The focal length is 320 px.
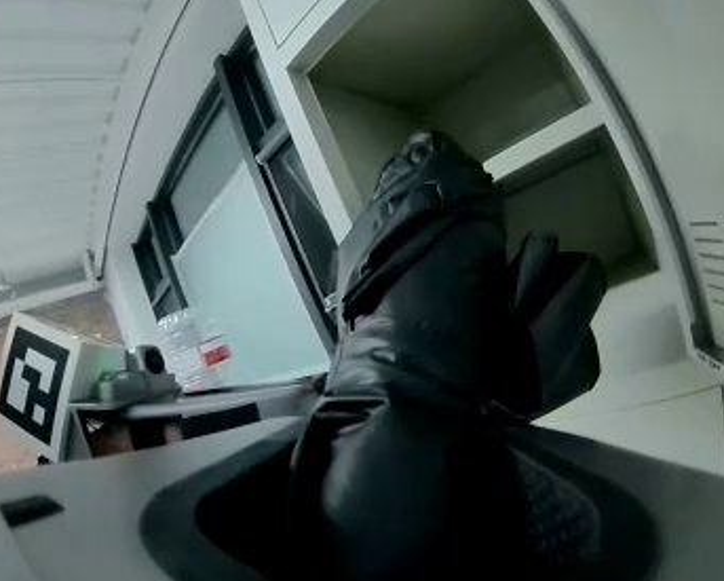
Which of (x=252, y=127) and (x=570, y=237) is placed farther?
(x=252, y=127)

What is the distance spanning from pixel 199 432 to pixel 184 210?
115.92 inches

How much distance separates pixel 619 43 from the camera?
0.120m

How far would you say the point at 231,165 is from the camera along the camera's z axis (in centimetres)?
191.4

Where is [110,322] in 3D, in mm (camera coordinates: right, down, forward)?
(-3150, 447, 3510)

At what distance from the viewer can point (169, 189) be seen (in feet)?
8.691

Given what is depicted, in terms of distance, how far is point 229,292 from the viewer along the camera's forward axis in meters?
2.156

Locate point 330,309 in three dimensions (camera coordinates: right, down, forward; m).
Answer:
(-0.142, 0.086, 1.427)

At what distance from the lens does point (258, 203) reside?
5.497 ft

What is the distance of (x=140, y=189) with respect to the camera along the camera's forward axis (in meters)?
2.551

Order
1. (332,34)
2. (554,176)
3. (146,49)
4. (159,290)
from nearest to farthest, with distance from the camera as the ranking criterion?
(332,34), (554,176), (146,49), (159,290)

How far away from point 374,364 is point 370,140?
1.384ft

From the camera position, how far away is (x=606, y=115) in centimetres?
15.8

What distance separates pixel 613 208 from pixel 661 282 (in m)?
0.234

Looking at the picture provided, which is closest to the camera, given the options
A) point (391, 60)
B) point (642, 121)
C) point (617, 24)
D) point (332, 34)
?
point (617, 24)

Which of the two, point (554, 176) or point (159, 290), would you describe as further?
point (159, 290)

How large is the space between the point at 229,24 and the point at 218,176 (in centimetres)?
98.9

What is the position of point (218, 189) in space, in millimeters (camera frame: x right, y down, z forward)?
(-1021, -695, 2095)

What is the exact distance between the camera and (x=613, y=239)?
18.73 inches

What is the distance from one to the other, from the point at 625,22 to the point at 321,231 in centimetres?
145.6

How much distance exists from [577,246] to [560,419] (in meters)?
0.418

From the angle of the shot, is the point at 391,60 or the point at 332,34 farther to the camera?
the point at 391,60

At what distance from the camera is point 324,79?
357 millimetres
